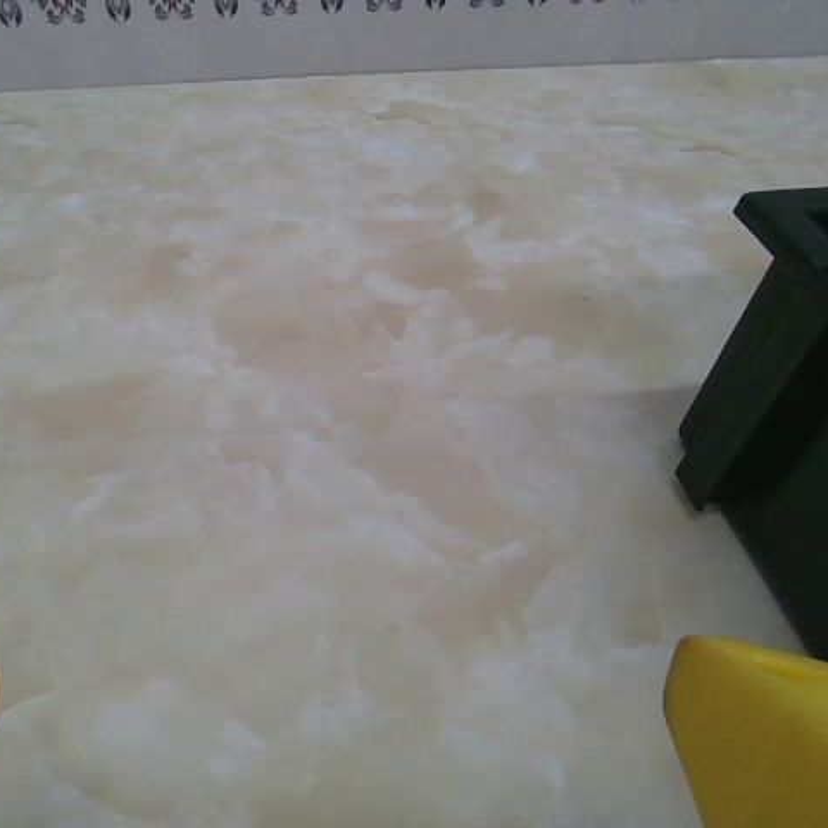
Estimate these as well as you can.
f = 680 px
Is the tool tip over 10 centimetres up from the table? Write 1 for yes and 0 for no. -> 0.
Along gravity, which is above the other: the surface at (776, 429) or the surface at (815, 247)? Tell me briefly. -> It's the surface at (815, 247).
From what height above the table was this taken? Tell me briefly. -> It's 16.3 centimetres up.
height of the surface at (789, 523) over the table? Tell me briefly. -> Its height is 2.2 centimetres.
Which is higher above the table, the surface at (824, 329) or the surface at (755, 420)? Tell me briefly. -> It's the surface at (824, 329).
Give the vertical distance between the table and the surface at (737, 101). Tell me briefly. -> Its height is 0.0 centimetres.
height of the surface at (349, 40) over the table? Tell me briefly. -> Its height is 1.9 centimetres.
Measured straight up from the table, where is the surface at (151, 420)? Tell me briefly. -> It's 0.0 centimetres up.
